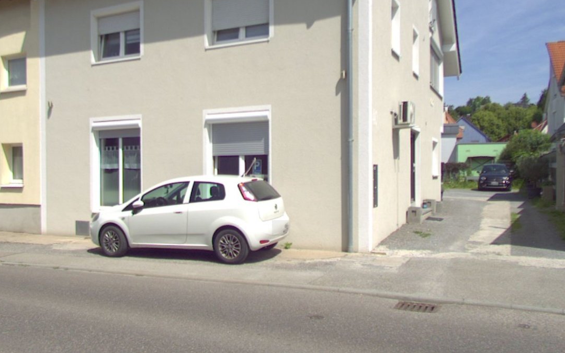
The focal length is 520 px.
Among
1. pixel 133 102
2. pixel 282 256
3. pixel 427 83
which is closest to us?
pixel 282 256

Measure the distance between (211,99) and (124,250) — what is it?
360 cm

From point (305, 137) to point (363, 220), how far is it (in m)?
1.88

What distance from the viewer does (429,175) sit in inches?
673

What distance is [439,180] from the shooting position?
64.3ft

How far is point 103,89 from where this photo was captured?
12163 millimetres

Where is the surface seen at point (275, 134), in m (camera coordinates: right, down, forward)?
(-0.15, -0.82, 10.43)

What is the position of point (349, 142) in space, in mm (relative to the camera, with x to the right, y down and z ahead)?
(1228, -611, 9873)

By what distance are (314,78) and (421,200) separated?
22.4 feet

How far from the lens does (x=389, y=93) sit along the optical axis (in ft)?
37.1

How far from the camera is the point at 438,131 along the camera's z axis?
19356mm

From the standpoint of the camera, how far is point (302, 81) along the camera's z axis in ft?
33.6

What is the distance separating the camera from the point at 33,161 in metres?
13.1

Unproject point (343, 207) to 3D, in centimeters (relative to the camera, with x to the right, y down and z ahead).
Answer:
(113, 56, 993)

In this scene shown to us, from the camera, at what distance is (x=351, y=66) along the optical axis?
32.0 feet

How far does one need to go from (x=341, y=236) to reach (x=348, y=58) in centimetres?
322

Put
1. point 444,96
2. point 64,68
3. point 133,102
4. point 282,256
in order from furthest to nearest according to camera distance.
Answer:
point 444,96
point 64,68
point 133,102
point 282,256

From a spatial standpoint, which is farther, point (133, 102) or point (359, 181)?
point (133, 102)

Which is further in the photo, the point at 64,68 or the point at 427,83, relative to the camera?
the point at 427,83

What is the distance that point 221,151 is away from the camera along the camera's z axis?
36.3 ft

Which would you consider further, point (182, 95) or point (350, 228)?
point (182, 95)

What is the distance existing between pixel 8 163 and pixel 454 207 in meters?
13.7

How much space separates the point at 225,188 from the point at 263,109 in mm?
1747
